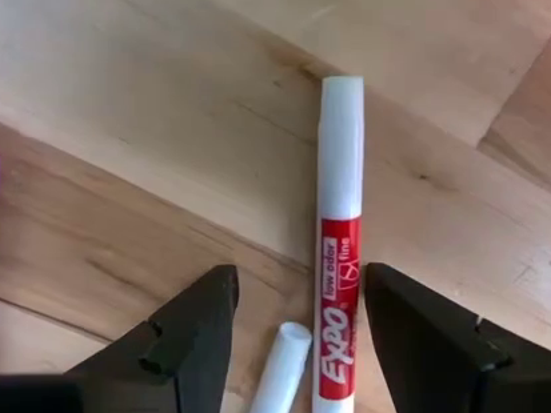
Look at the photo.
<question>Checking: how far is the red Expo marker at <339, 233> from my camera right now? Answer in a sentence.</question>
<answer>It's about 8.7 cm away.</answer>
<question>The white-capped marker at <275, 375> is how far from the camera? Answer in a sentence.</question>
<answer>It's roughly 10.0 cm from the lens.</answer>
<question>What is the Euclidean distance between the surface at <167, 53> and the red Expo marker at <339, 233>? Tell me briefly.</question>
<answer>Somewhere around 4.7 cm.</answer>
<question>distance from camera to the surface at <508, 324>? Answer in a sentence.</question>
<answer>It's 10.2 cm away.</answer>
